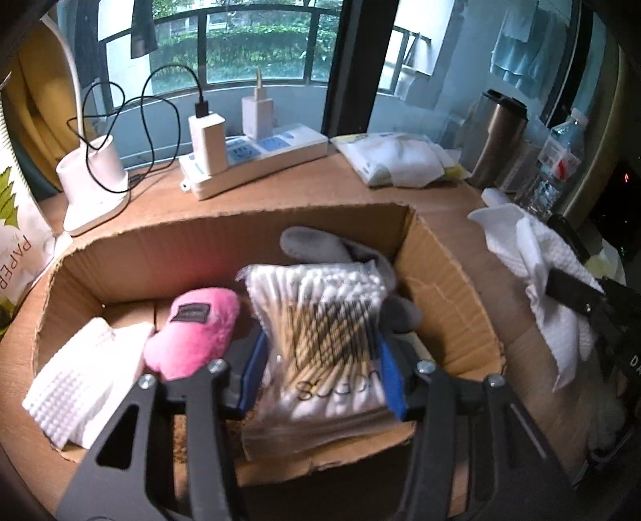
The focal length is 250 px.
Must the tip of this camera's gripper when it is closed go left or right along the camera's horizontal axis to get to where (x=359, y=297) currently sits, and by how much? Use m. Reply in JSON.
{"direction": "right", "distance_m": 0.019}

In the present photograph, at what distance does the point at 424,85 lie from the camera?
60.02 inches

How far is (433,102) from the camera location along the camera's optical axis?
5.390ft

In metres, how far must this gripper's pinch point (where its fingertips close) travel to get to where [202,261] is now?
0.09

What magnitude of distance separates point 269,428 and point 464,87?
2360 mm

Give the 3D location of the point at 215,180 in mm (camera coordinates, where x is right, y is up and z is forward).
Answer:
(-109, 83, 236)

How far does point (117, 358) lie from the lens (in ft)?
0.35

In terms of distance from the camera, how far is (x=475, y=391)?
0.06 meters

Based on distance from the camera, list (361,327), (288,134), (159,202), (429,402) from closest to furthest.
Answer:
(429,402)
(361,327)
(159,202)
(288,134)

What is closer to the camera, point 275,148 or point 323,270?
point 323,270

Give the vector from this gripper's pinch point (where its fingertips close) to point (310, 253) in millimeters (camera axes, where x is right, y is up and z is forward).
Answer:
(-4, 38, 12)

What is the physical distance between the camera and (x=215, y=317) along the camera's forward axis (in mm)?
127

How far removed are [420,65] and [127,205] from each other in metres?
2.24

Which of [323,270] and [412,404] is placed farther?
[323,270]

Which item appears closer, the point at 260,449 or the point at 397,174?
the point at 260,449

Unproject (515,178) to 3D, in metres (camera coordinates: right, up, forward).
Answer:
(0.350, 0.141, 0.311)

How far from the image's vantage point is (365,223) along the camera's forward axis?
0.17 m

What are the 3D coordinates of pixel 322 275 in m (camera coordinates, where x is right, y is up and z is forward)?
(0.002, -0.008, 0.110)

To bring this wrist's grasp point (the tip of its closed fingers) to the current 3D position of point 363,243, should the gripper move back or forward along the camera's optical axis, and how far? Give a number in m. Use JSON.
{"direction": "forward", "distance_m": 0.048}

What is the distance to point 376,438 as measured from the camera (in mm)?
76

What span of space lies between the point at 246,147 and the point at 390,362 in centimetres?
28.0

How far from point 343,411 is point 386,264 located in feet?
0.36

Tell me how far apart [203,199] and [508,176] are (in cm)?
47.8

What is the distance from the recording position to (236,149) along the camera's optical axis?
264mm

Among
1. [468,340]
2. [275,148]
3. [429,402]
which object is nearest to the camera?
[429,402]

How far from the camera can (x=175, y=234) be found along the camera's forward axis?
130 mm

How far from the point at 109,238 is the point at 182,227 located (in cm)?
5.4
